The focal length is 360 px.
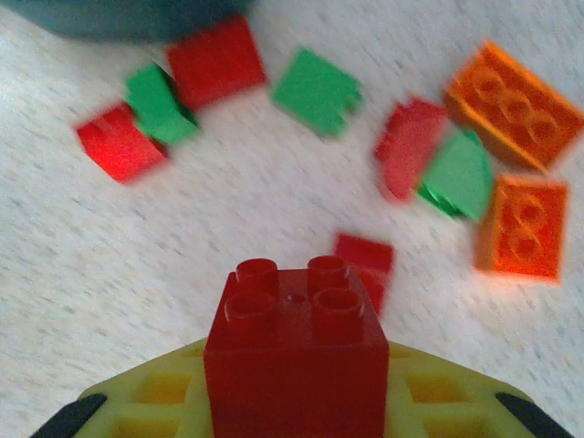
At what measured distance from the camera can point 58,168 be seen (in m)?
0.216

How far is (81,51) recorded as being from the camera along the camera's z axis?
0.703ft

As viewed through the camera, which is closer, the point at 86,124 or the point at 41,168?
the point at 86,124

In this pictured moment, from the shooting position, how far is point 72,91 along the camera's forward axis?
21.5 cm

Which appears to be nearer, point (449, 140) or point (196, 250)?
point (449, 140)

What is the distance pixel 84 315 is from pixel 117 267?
0.118 feet

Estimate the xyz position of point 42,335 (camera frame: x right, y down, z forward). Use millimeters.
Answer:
(-154, 69, 216)

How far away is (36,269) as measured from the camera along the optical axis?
217 millimetres

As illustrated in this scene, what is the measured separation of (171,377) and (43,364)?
0.205 metres

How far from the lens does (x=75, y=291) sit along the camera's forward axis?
214 mm

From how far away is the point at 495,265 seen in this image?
0.168 meters

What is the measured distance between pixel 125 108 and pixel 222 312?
0.153 m

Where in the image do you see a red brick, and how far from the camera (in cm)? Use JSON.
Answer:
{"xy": [294, 347], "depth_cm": 5.6}

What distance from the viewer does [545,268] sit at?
16.7 cm

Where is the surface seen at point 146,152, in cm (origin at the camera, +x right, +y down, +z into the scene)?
(-7.9, -3.8, 19.3)

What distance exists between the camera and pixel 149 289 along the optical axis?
0.209 m

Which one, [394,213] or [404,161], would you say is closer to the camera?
[404,161]

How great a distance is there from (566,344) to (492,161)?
104 mm
